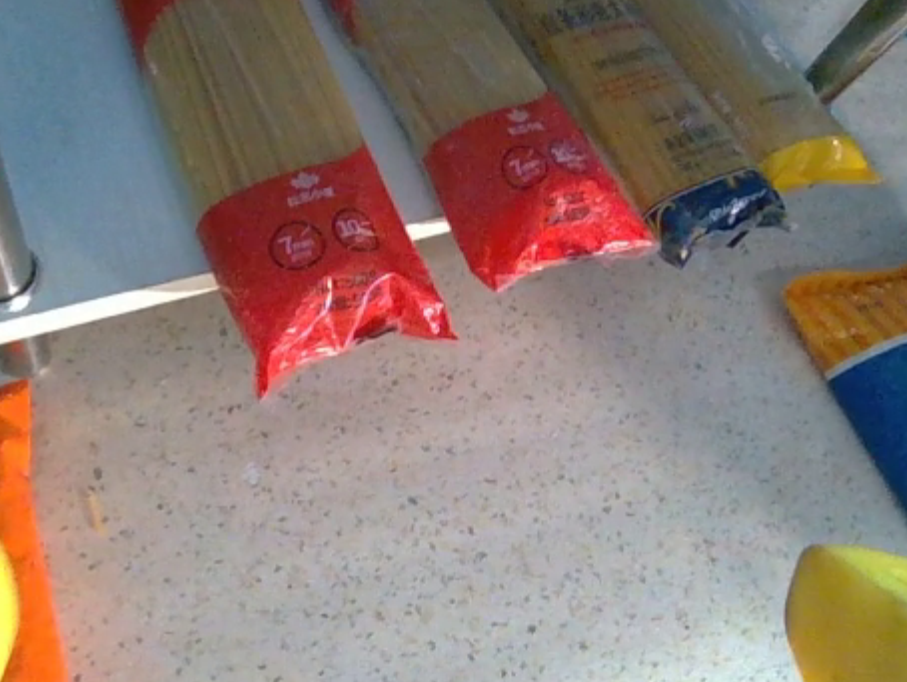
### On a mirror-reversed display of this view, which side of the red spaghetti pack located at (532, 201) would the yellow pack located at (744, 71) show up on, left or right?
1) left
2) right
1

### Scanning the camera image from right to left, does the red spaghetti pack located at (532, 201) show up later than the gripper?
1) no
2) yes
1

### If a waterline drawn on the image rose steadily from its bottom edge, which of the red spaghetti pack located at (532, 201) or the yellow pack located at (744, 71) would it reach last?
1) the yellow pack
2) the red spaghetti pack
1

